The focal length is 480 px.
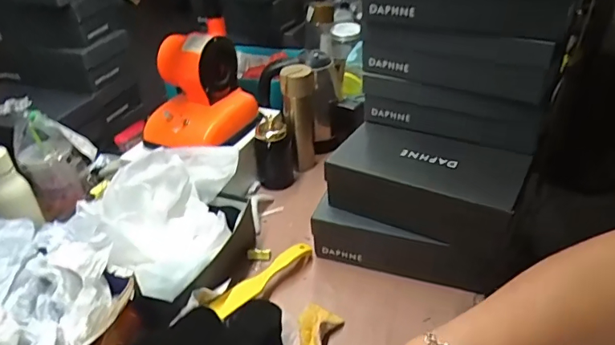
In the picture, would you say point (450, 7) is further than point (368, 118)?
No

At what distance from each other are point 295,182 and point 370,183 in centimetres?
33.1

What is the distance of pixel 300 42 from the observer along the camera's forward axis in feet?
4.286

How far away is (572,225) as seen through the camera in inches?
44.21

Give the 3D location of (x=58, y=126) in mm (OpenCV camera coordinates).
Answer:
(-450, -83, 857)

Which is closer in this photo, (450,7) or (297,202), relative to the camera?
(450,7)

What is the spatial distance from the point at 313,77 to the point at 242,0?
0.341 m

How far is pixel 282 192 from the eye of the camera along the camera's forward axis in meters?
1.015

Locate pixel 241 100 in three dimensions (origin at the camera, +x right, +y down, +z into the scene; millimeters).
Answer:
(-138, -150, 992)

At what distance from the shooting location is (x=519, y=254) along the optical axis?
1.164 m

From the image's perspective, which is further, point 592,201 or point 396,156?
point 592,201

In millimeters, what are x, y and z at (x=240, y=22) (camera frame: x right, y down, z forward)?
(-176, -392, 1245)

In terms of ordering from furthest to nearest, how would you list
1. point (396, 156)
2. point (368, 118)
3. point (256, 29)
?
point (256, 29) > point (368, 118) > point (396, 156)

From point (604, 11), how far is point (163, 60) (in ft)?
2.779

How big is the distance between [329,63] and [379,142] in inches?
13.29

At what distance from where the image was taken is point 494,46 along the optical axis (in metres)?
0.672

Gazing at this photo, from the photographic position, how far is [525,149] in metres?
0.768

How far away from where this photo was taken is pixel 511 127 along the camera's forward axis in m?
0.745

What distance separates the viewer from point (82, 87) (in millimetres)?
1073

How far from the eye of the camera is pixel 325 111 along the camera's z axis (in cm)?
116.6

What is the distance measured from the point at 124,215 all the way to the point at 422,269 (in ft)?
1.630

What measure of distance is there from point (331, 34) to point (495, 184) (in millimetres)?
804

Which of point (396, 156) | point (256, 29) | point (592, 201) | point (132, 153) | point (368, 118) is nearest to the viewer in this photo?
point (396, 156)
